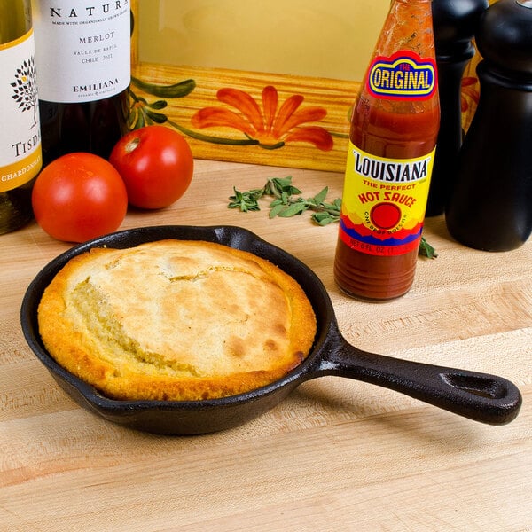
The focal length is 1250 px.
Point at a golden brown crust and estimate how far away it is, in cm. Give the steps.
Pixel: (176, 319)
Edge pixels: (38, 316), (315, 324)
Span in the image = √((315 - 38)² + (324 - 316)²) = 277 px
Real span ≈ 15.1 cm
Distance from the camera = focal length × real span / span in the image = 1250 × 15.1 / 277 = 68.1 cm
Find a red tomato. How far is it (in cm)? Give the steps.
Pixel: (79, 198)
Edge pixels: (32, 202), (126, 193)
Span in the image = √((126 - 32)² + (202 - 193)²) = 94 px
Real span ≈ 6.0 cm
Distance from the camera = focal length × real span / span in the image = 1250 × 6.0 / 94 = 79.8 cm
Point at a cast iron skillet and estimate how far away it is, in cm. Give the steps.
Pixel: (262, 400)
Edge pixels: (20, 315), (520, 396)
Span in the image = √((520 - 20)² + (396 - 315)²) = 507 px
Real span ≈ 26.7 cm
Distance from the camera = focal length × real span / span in the image = 1250 × 26.7 / 507 = 65.8 cm
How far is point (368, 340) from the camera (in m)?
0.748
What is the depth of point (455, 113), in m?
0.831
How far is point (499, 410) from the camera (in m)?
0.649
